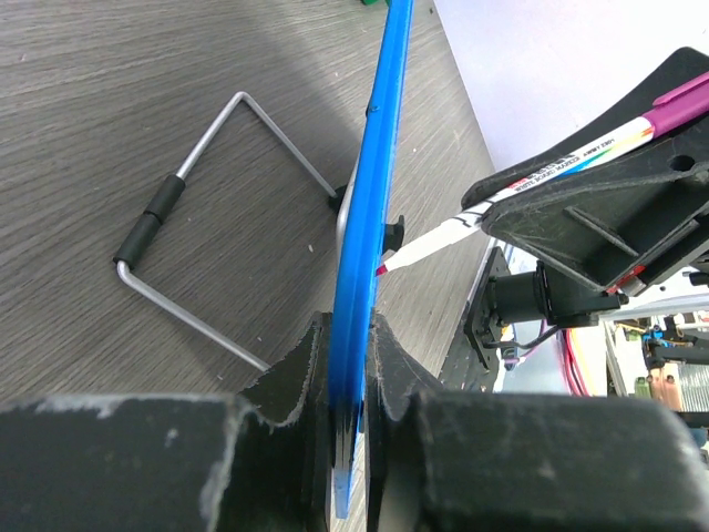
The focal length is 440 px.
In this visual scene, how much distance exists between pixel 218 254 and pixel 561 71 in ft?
2.10

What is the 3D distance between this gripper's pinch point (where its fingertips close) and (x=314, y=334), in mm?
34

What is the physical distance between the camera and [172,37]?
244 millimetres

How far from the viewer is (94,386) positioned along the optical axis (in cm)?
17.9

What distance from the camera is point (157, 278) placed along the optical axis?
0.690 ft

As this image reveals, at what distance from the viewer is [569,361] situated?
879mm

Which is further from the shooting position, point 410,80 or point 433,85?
point 433,85

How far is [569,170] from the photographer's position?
0.582 feet

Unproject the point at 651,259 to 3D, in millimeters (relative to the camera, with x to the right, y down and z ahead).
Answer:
(136, -4, 198)

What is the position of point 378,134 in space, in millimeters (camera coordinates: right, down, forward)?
(5, -30, 98)

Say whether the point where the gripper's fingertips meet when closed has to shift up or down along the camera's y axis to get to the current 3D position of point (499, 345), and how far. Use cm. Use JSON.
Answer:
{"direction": "down", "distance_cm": 7.8}

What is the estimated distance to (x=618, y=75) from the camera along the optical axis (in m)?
0.63

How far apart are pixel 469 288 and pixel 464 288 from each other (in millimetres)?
16

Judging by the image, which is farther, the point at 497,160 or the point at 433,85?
the point at 497,160

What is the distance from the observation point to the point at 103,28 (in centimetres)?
21.1

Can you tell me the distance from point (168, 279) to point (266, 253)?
0.07 m

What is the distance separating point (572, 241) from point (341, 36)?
31.1 cm

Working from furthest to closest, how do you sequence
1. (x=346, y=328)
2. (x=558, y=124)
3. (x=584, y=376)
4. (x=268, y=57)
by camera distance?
1. (x=584, y=376)
2. (x=558, y=124)
3. (x=268, y=57)
4. (x=346, y=328)

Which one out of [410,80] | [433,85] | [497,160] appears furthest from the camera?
[497,160]

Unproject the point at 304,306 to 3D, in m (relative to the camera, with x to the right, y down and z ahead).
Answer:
(-0.034, 0.025, 0.291)

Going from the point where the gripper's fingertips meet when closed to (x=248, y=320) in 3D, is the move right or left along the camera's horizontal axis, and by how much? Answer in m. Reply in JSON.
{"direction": "left", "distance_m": 0.058}

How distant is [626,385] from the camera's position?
1.36m

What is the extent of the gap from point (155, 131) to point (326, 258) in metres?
0.14

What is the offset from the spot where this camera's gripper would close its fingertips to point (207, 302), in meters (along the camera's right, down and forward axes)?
(-0.075, 0.000, 0.081)

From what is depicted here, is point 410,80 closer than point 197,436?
No

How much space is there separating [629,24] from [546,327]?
0.43 m

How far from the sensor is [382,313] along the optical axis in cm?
36.8
